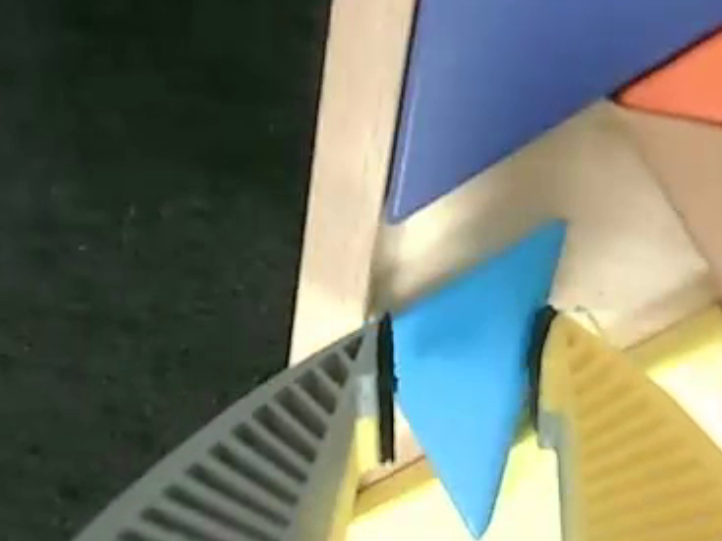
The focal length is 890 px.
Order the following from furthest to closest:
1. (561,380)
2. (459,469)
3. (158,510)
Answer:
(459,469) → (561,380) → (158,510)

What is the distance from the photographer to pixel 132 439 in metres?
0.162

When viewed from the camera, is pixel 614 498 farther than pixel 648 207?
No

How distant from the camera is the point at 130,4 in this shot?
0.129 meters

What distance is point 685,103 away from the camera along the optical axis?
0.376 ft

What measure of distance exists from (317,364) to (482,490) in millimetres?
38

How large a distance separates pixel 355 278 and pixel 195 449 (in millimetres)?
43

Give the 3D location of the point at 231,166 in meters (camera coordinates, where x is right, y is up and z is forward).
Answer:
(-0.020, 0.016, 0.137)

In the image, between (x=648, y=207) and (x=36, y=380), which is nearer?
(x=648, y=207)

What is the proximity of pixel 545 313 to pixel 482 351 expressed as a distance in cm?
1.1

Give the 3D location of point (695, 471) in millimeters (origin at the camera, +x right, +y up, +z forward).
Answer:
(36, -21, 95)

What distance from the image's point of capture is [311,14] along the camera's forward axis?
12.5 centimetres

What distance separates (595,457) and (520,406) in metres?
0.033

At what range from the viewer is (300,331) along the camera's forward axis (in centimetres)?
14.4

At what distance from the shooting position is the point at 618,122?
11.8 centimetres

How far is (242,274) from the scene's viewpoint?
0.472ft

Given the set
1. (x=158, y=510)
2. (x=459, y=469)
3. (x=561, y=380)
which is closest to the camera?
(x=158, y=510)

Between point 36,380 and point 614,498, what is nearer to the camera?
point 614,498

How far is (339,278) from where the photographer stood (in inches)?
5.41

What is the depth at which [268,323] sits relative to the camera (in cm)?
14.7

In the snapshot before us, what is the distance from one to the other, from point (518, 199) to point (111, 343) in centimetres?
7.3

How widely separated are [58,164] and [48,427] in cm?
5.0

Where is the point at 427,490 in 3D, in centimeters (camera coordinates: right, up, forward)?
(1.1, -3.5, 14.7)
